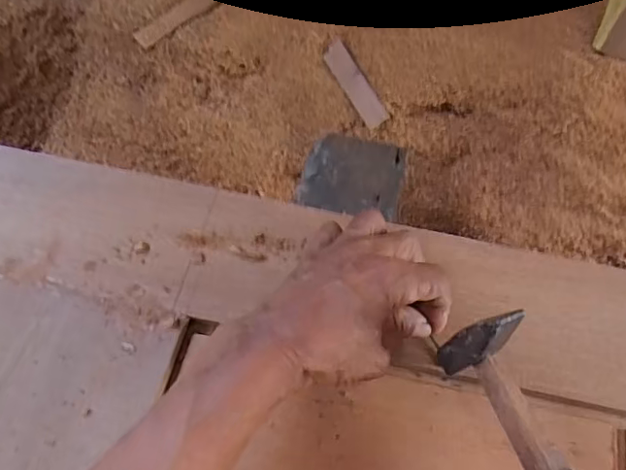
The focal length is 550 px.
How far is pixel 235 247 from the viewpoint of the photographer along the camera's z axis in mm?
411

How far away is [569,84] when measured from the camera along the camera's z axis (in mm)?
505

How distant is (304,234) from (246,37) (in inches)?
13.51

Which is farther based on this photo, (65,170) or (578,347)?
(65,170)

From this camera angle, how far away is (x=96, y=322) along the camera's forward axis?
1.267 feet

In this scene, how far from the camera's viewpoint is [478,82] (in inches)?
21.59

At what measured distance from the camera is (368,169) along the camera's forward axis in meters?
0.487

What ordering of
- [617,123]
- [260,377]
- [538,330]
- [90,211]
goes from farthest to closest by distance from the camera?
[617,123], [90,211], [538,330], [260,377]

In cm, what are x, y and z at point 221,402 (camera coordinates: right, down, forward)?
(-4.5, 8.3, 27.5)

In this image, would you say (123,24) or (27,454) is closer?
(27,454)

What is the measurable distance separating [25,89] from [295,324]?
72.4 centimetres

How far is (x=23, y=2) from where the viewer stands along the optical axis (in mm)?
790

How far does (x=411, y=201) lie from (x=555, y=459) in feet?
1.120

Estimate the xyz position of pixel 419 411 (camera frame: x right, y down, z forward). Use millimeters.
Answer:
(71, 117, 360)

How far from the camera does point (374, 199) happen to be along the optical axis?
47.3cm

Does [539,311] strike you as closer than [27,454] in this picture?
No

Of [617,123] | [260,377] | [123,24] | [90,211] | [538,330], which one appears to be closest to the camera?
[260,377]

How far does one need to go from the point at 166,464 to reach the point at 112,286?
0.178m

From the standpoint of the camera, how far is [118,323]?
1.269ft

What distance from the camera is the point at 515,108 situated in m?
0.538

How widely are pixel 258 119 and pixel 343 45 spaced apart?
12.5cm

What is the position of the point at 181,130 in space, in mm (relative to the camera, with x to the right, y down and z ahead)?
(-147, -117, 623)

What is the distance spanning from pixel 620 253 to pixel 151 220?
0.425m
